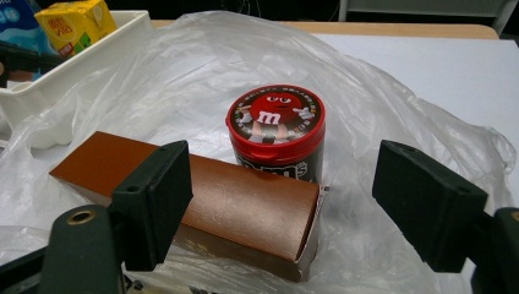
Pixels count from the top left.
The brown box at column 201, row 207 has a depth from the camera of 15 cm.
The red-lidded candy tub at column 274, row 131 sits 16 cm from the camera.
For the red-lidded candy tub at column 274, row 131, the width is 6 cm.
